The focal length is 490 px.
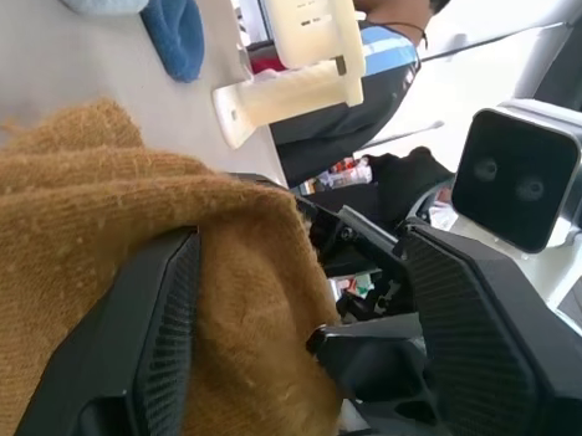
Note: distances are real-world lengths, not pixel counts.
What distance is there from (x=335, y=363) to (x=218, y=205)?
0.133 feet

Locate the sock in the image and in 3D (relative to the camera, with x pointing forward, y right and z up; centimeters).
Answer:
(70,226), at (8.2, -3.8, -0.2)

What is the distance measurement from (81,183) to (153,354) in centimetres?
4.6

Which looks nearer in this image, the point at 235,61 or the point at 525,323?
the point at 525,323

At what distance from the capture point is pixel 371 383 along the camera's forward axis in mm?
107

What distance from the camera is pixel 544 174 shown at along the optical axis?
15.8 cm

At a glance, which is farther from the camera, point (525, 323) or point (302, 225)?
point (302, 225)

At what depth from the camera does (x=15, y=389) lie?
8.3 centimetres

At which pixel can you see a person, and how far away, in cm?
(393, 14), 88.6 cm

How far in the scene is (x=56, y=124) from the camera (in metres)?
0.103

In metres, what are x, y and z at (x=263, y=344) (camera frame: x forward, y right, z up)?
(0.100, -0.006, -0.026)

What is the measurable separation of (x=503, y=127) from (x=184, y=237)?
0.400 ft

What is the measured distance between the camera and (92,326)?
2.83 inches

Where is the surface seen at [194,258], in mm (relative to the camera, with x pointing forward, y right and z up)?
(101, -20, -9)

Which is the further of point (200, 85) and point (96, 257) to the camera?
point (200, 85)

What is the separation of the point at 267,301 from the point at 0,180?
55mm

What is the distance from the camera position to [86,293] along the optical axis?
9.0cm

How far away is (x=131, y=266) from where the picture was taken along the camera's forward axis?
0.086 m

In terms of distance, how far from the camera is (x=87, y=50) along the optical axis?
17.4 centimetres
